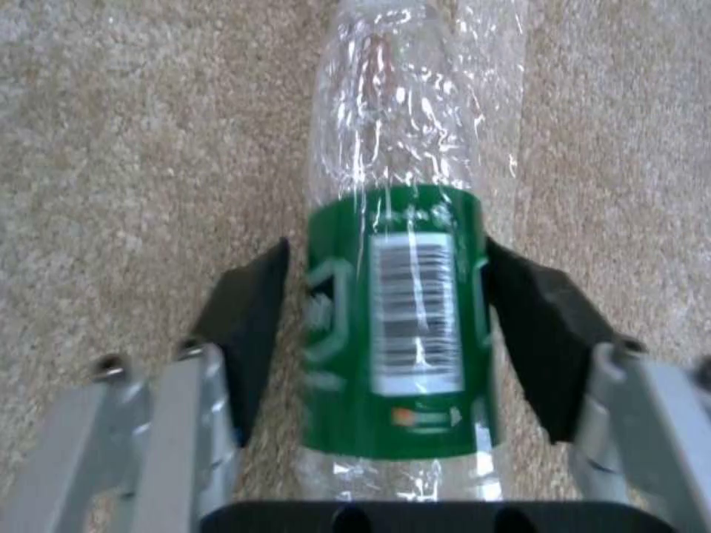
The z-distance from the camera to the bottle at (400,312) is 10.0 centimetres.
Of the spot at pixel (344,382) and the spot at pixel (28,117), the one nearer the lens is the spot at pixel (344,382).
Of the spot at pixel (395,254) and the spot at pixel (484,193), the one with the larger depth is the spot at pixel (484,193).
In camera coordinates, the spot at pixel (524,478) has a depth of 18.0 centimetres.
